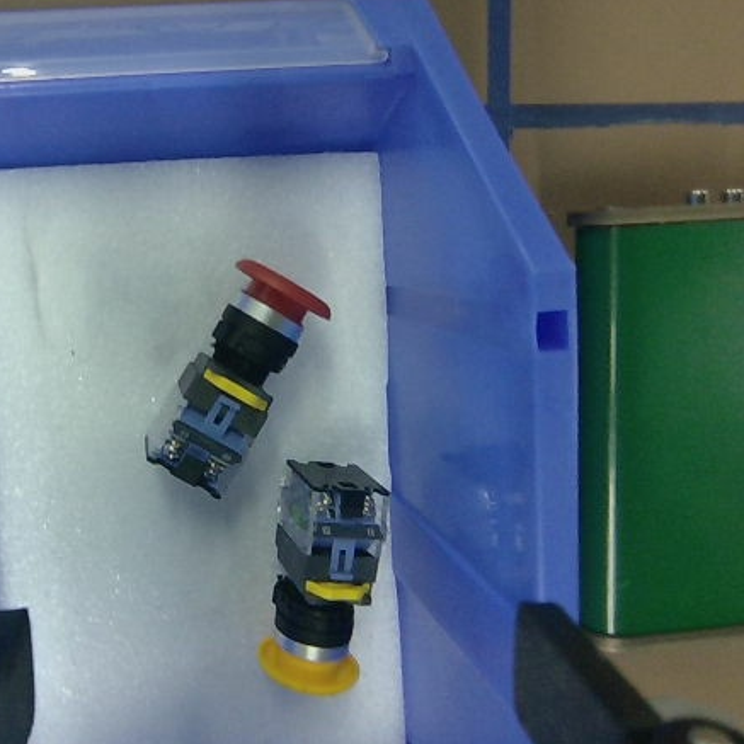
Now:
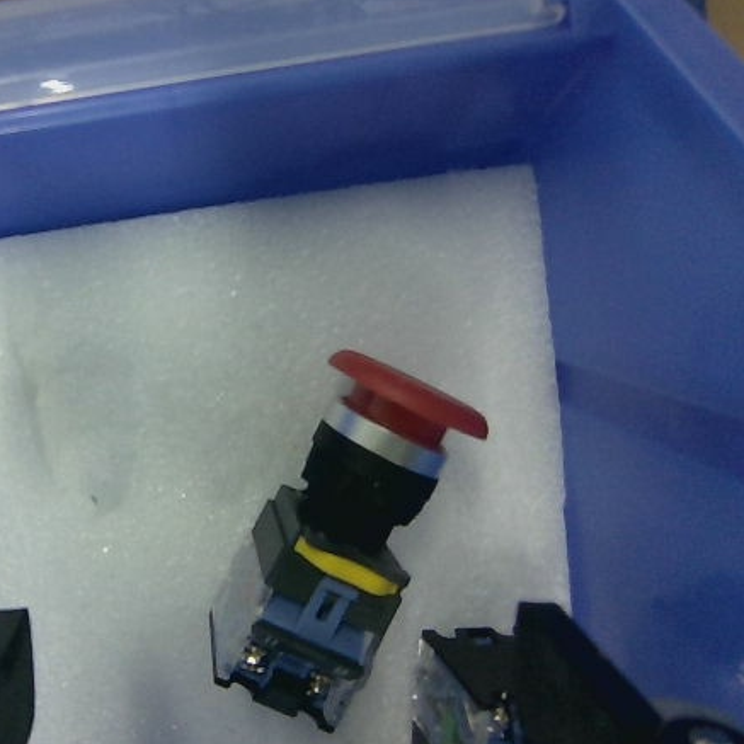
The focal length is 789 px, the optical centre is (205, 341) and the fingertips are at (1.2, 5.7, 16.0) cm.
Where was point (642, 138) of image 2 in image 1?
[433, 140]
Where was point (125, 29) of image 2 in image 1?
[120, 37]
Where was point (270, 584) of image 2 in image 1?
[186, 397]
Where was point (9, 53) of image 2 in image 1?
[46, 44]
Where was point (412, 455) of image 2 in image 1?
[283, 324]
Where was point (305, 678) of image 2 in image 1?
[204, 462]
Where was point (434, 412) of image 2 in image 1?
[299, 298]
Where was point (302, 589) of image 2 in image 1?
[206, 402]
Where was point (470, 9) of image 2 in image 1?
[333, 47]
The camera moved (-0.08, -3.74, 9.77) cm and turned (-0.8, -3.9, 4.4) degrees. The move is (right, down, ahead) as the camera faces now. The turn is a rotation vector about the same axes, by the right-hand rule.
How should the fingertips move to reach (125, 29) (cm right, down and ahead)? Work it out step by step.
In image 1: (120, 37)
Lens distortion: small, but the shift is too small to rely on once the turn is undone
Depth by eye: about 16.5 cm
Right of the camera = (x - centre x) * depth / focal length = (125 - 205) * 16.5 / 789 = -1.7 cm
Down from the camera = (y - centre y) * depth / focal length = (29 - 341) * 16.5 / 789 = -6.5 cm
Offset = (right, down, depth) - fingertips = (-1.7, -6.5, 16.5) - (1.2, 5.7, 16.0) = (-2.9, -12.2, 0.5) cm
Between the fingers? no
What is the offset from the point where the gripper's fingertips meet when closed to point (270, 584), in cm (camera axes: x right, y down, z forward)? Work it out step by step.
In image 1: (186, 397)
Lens distortion: small
With the camera's turn undone = (186, 397) rotated by (0.8, 3.9, -4.4) degrees = (244, 385)
Parallax in y = 385 - 584 = -199 px
Pixels from centre = 385 - 341 = 44 px
Depth = (focal length * move down - pixels from centre * move ahead) / parallax = (789 * (-3.74) - 44 * 9.77) / (-199) = (-2950.86 - 429.88) / (-199) = -3380.74 / (-199) = 17.0 cm
Right of the camera = (x - centre x) * depth / focal length = (270 - 205) * 17.0 / 789 = 1.4 cm
Down from the camera = (y - centre y) * depth / focal length = (584 - 341) * 17.0 / 789 = 5.2 cm
Offset = (right, down, depth) - fingertips = (1.4, 5.2, 17.0) - (1.2, 5.7, 16.0) = (0.2, -0.5, 1.0) cm
Between the fingers? maybe
